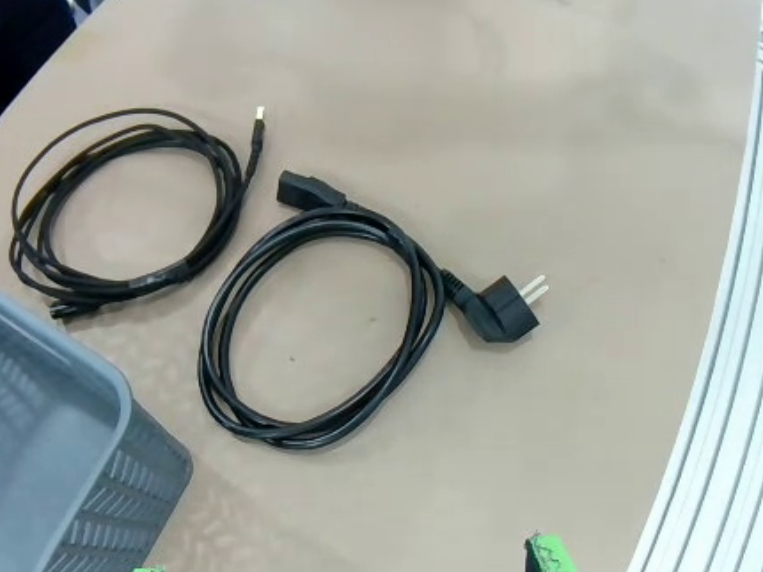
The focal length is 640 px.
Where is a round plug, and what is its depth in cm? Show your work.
Pixel: (499, 311)
Edges: (493, 342), (495, 281)
Size in pixels = sqrt((495 - 493)^2 + (342 - 281)^2) = 61 px
True size: about 3.6 cm
Distance = focal length * true size / size in pixels = 640 * 3.6 / 61 = 37.8 cm
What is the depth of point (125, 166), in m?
0.454
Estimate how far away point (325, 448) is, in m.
0.379
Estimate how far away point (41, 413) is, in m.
0.395
